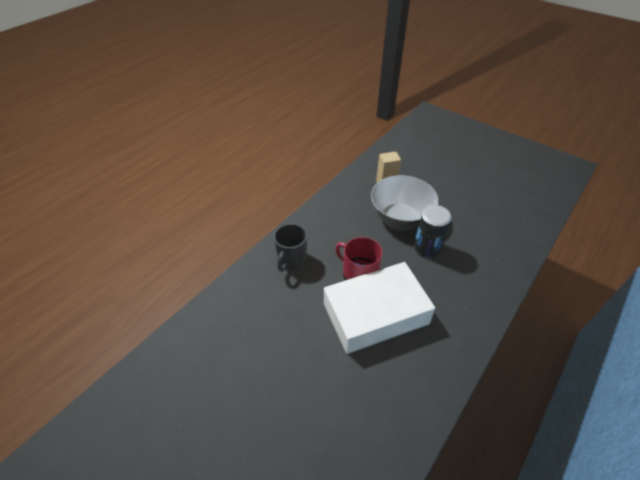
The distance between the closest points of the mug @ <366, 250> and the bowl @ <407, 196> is 10 centimetres.
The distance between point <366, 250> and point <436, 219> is 17 centimetres.
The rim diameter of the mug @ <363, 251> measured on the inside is 8 centimetres.
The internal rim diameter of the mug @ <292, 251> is 7 centimetres.
